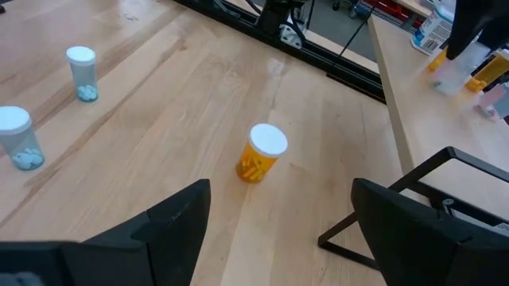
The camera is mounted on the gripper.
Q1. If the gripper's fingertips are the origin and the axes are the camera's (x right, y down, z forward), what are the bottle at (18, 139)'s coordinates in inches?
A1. (-8.1, -0.9, 4.0)

